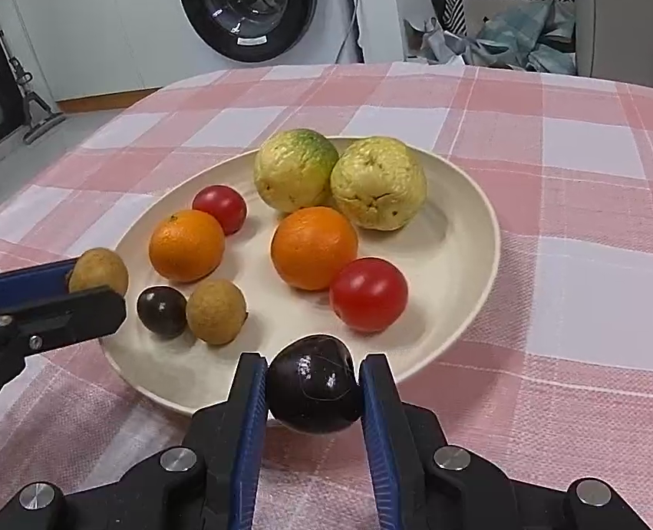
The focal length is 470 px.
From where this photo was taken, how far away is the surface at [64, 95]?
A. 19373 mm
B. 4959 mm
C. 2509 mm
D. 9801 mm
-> C. 2509 mm
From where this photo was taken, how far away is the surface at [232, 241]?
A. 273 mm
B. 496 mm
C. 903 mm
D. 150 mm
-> A. 273 mm
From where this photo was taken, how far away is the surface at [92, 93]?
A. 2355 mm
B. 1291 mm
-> A. 2355 mm
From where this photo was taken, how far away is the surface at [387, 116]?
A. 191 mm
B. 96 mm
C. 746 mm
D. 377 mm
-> D. 377 mm
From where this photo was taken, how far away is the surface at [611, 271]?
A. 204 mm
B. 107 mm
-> A. 204 mm
